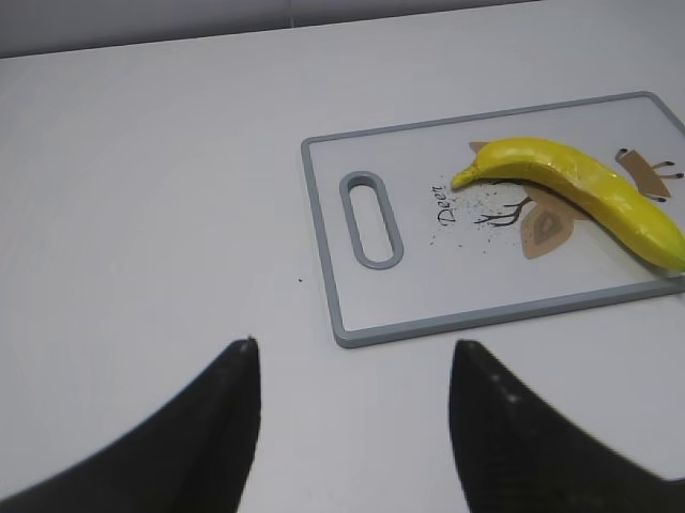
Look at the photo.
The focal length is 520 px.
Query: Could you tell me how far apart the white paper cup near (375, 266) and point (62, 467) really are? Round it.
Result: can't see any white paper cup
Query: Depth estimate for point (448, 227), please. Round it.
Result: approximately 16 in
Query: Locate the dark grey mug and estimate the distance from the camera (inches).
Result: not in the image
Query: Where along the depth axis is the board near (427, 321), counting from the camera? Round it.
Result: approximately 14 in
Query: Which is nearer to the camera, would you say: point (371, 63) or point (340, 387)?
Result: point (340, 387)
